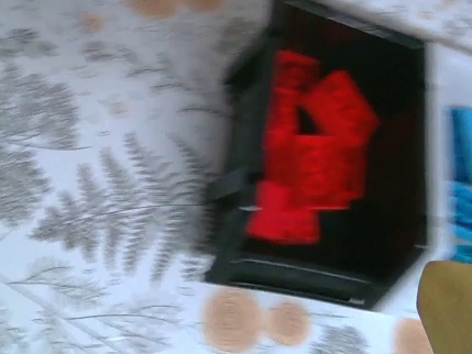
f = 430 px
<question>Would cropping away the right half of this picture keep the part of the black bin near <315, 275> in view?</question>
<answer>no</answer>
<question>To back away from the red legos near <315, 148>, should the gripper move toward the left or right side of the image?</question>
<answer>left</answer>
